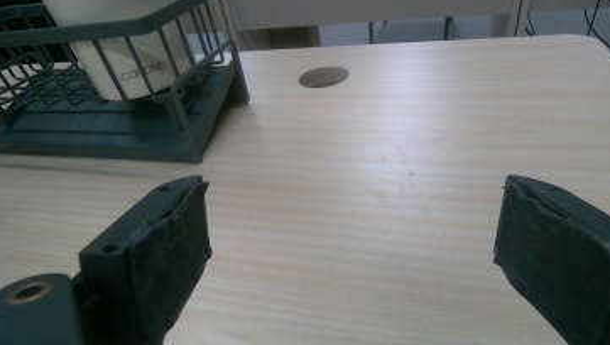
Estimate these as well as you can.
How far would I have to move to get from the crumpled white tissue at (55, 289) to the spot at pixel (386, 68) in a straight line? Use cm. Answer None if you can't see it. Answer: None
